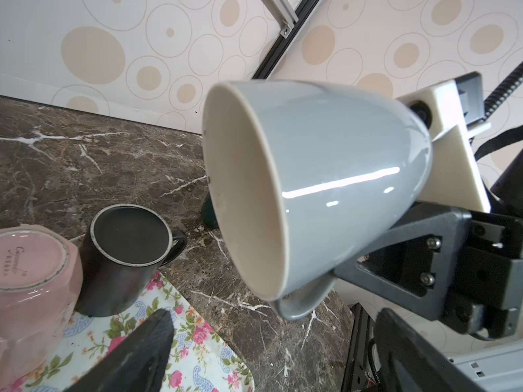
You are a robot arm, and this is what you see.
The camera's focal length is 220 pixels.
What lateral offset do the fingertips have to make up to be aligned with the flowered tray located at (x=204, y=368) in cm? No need to be exact.
Probably 9 centimeters to the left.

Fingertips to the small grey mug located at (x=317, y=154), what's the distance in cm? No need to be exact.
Close to 7 centimeters.

Measured only along the gripper's pointing direction, how far away from the fingertips is the flowered tray located at (x=204, y=368) in cm? No need to be exact.
10 centimeters from the fingertips.

If I'm looking through this camera, how far away is the black mug located at (x=128, y=247) in cm? No need to be exact.
Looks like 22 centimeters.

How far left or right of the fingertips is the pink mug located at (x=21, y=264) in cm? No need to be exact.
17 centimeters to the left.

